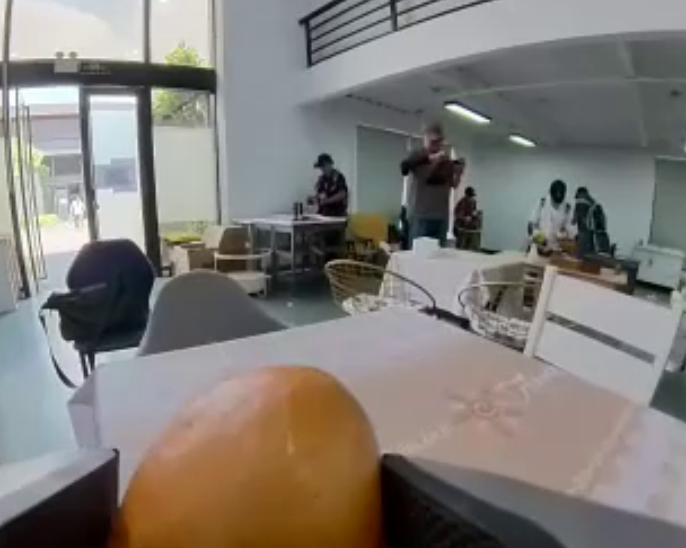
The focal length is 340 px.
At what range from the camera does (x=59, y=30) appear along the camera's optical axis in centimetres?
256.8

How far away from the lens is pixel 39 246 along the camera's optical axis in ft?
9.636

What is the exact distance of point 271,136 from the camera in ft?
14.959

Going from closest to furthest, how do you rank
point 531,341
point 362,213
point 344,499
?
1. point 344,499
2. point 531,341
3. point 362,213

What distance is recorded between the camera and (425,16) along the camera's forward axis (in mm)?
3330

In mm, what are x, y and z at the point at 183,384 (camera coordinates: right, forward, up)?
(-225, 437, -162)

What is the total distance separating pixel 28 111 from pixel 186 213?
2.357 metres

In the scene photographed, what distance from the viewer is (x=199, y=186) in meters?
4.245

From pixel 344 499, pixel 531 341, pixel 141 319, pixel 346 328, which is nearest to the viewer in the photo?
pixel 344 499

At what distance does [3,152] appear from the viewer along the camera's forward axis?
2.450m

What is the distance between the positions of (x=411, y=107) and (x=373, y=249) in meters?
2.499

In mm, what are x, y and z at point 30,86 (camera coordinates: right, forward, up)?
(-3306, 2492, 2219)

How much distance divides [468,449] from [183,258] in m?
3.561

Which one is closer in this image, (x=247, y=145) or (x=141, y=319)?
(x=141, y=319)

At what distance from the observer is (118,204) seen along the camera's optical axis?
3498 mm

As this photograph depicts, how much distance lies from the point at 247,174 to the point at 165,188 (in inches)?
43.99

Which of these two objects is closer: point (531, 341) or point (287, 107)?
point (531, 341)

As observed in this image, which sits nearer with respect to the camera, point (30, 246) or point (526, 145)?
point (30, 246)

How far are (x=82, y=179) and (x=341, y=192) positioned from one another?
128.97 inches

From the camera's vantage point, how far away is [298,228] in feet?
11.188

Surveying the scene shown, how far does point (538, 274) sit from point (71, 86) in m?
5.407

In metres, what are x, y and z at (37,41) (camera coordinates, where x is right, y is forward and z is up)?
(-3.236, 2.419, 2.784)

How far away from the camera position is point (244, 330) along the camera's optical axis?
103.9 centimetres
